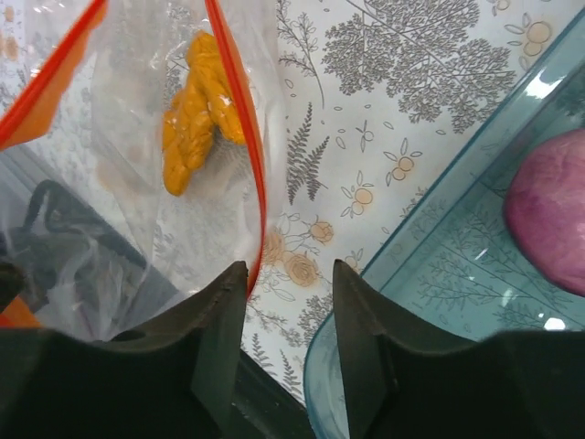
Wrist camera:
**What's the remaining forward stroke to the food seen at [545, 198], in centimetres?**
About 2.4 centimetres along the axis.

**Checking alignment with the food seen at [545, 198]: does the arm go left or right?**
Should be right.

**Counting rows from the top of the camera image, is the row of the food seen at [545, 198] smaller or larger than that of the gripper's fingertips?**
The row number is smaller for the food seen at [545, 198].

